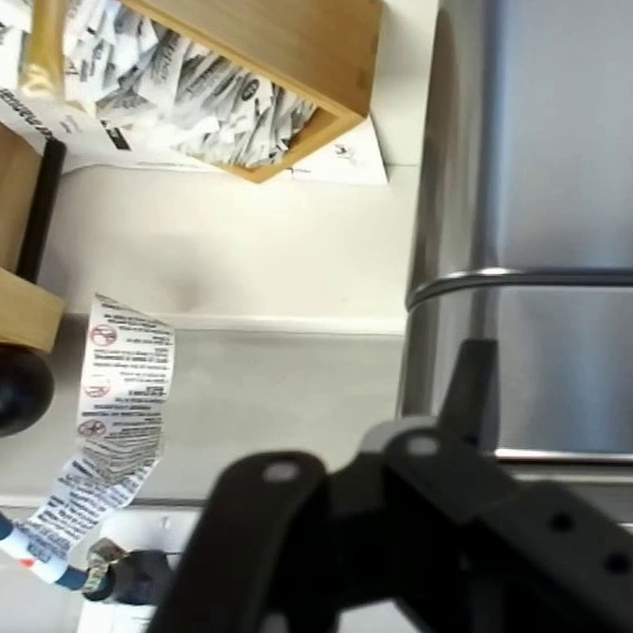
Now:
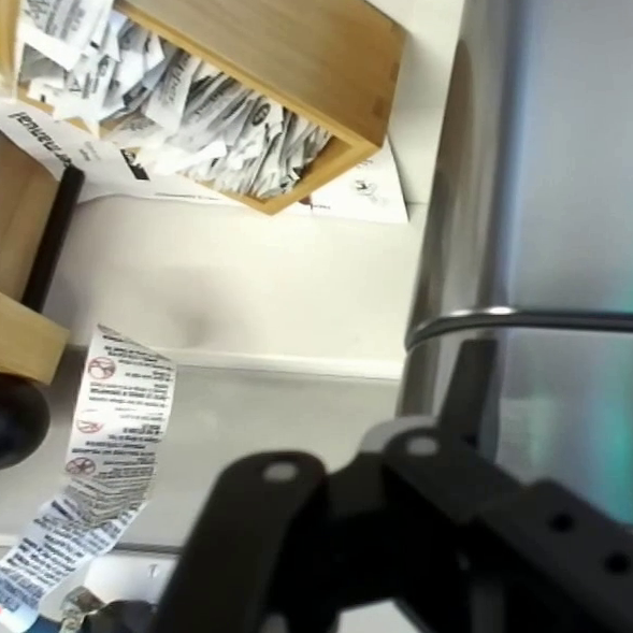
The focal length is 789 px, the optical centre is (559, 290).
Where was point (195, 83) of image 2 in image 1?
[186, 62]
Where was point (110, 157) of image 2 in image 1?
[91, 129]
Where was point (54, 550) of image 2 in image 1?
[79, 506]
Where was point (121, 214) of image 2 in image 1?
[106, 184]
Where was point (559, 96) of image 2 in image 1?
[537, 71]
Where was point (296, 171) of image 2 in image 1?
[284, 142]
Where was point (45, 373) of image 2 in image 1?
[46, 341]
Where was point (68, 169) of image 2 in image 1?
[49, 141]
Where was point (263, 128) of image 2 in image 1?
[253, 103]
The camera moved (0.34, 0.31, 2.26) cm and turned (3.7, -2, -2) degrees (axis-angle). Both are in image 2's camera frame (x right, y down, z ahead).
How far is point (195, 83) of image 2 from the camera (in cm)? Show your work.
Match in image 1: (186, 62)
Lens distortion: small
Corrected for the turn = (186, 62) rotated by (-3.7, 2, 2) degrees = (232, 107)
Disparity in x = 232 - 195 = 37 px
Pixels from centre = 232 - 559 = -327 px
Depth = (focal length * move right - pixels from centre * move ahead) / disparity = (789 * 0.34 - (-327) * 2.26) / 37 = (268.26 - (-739.02)) / 37 = 1007.28 / 37 = 27.2 cm
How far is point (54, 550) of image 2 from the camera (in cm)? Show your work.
Match in image 1: (79, 506)
Lens distortion: small
Corrected for the turn = (79, 506) rotated by (-3.7, 2, 2) degrees = (99, 540)
Disparity in x = 99 - 54 = 45 px
Pixels from centre = 99 - 559 = -460 px
Depth = (focal length * move right - pixels from centre * move ahead) / disparity = (789 * 0.34 - (-460) * 2.26) / 45 = (268.26 - (-1039.6)) / 45 = 1307.86 / 45 = 29.1 cm
